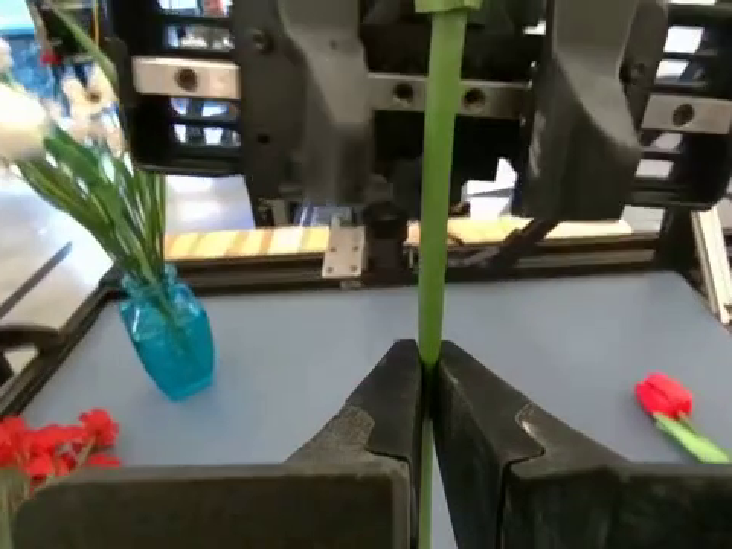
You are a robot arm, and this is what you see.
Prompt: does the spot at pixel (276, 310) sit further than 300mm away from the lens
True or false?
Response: true

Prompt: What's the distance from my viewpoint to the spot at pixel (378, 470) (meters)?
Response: 0.035m

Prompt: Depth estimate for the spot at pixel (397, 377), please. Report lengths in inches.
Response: 3.3in

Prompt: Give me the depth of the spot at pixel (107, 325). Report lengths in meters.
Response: 0.609m

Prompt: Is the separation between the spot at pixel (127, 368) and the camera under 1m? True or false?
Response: true

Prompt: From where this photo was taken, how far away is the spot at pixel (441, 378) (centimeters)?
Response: 8.7cm

